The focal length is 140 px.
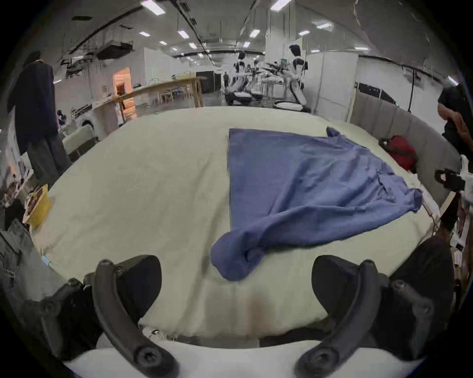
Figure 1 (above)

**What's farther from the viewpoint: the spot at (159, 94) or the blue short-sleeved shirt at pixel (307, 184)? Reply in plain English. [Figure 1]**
As for the spot at (159, 94) and the blue short-sleeved shirt at pixel (307, 184), the farther away is the spot at (159, 94).

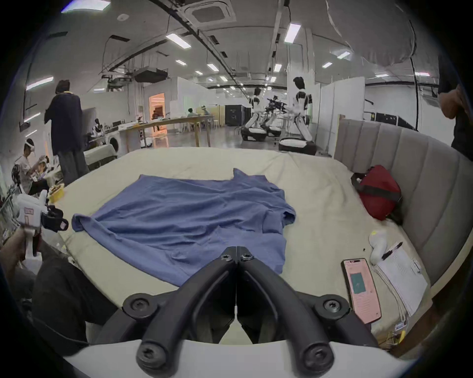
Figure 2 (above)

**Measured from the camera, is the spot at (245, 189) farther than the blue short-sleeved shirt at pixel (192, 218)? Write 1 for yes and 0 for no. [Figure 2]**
1

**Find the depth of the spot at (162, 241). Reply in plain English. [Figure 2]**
The spot at (162, 241) appears at a camera distance of 1.0 feet.

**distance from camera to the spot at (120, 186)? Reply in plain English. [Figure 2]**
Relative to the camera, the spot at (120, 186) sits at a depth of 1.7 feet.

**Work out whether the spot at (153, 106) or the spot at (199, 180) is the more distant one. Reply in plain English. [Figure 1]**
Between the spot at (153, 106) and the spot at (199, 180), the greater distance from the camera belongs to the spot at (153, 106).

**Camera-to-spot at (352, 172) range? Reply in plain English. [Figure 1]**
The camera is separated from the spot at (352, 172) by 0.9 feet.

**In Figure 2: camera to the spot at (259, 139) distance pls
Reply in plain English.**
Seen from the camera, the spot at (259, 139) lies at a depth of 12.0 feet.

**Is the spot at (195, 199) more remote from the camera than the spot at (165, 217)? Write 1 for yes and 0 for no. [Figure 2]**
1

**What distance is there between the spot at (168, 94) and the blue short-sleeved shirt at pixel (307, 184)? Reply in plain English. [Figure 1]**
A straight line from the spot at (168, 94) to the blue short-sleeved shirt at pixel (307, 184) would be 22.8 feet long.

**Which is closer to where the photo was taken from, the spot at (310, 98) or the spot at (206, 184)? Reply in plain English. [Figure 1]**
Checking the spot at (310, 98) against the spot at (206, 184), the one with less depth is the spot at (206, 184).

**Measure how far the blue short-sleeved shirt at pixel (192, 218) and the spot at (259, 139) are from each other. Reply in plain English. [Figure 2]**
A string stretched from the blue short-sleeved shirt at pixel (192, 218) to the spot at (259, 139) would measure 12.1 feet.

